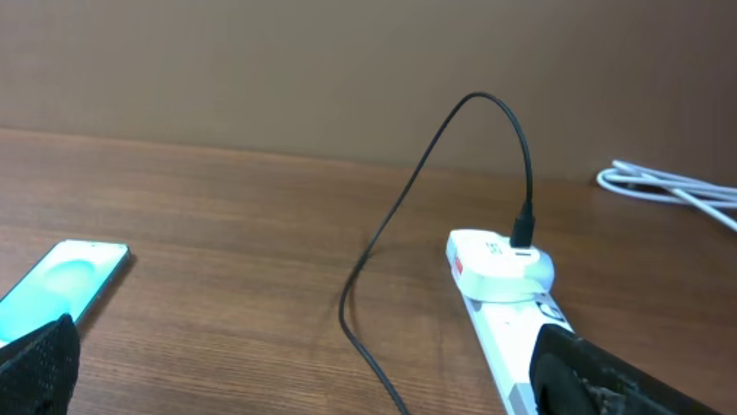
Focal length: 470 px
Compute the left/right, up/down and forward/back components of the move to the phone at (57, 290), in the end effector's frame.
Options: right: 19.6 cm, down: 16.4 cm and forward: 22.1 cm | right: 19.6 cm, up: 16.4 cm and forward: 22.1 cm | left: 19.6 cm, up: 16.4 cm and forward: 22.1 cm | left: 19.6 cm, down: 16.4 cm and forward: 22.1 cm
left: 19.6 cm, down: 16.4 cm and forward: 22.1 cm
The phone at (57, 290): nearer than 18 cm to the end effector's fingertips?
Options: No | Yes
No
